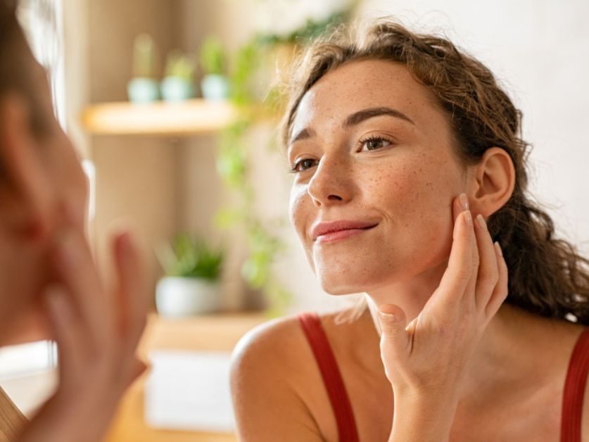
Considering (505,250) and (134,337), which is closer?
(134,337)

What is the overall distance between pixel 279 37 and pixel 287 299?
2.96 feet

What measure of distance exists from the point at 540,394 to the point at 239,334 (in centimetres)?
168

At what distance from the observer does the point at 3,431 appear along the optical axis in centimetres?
56

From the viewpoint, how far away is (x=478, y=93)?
1.15 m

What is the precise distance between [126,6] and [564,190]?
1.89 m

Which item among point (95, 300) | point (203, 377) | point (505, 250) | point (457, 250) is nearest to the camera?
point (95, 300)

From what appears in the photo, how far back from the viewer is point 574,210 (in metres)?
2.09

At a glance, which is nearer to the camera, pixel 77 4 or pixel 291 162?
pixel 291 162

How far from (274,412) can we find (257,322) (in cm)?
163

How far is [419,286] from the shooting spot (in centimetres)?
113

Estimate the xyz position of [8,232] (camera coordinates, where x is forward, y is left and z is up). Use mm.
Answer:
(399, 138, -6)

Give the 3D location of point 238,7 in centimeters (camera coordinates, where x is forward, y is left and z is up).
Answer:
(309, 21, 81)

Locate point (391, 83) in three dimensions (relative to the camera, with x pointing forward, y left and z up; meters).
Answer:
(1.10, -0.13, 0.19)

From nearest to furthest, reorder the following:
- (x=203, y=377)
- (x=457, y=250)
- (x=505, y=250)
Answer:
1. (x=457, y=250)
2. (x=505, y=250)
3. (x=203, y=377)

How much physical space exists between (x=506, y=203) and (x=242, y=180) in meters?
1.79

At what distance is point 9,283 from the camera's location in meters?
0.40

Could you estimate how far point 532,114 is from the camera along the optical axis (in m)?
2.19

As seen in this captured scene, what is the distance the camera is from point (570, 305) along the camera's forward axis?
4.20 ft

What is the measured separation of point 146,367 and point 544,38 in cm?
193

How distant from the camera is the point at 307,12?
2.86 metres

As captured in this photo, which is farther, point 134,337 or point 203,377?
point 203,377

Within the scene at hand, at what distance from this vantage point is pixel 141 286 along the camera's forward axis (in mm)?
455
